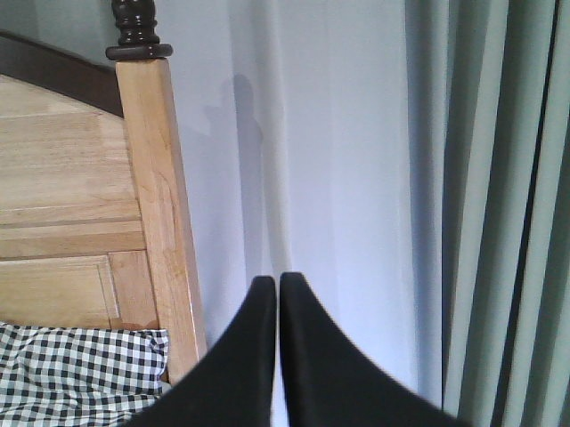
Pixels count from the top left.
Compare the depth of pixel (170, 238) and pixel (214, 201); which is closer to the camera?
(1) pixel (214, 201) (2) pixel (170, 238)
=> (2)
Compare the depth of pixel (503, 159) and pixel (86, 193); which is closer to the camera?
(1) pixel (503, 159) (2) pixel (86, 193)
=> (2)
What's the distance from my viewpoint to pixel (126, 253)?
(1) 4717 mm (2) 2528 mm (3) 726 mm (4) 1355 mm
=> (3)
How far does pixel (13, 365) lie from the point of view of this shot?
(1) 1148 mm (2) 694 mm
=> (2)
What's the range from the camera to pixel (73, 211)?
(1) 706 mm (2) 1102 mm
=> (1)
